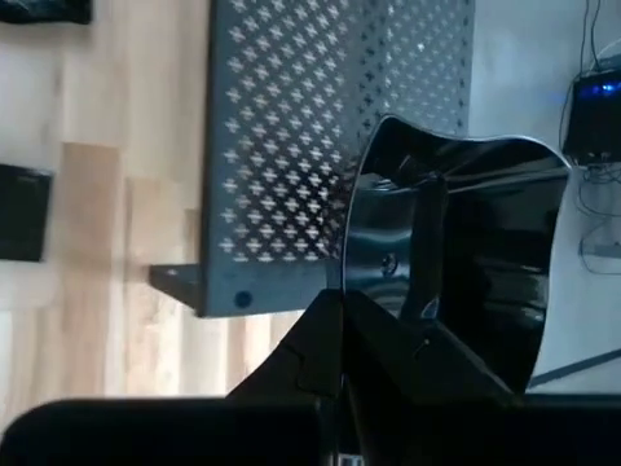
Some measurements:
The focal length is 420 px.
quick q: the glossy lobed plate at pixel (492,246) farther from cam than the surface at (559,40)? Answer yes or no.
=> no
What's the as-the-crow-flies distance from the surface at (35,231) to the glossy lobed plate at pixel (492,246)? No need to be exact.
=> 0.28 meters
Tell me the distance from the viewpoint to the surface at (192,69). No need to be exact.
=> 0.34 meters
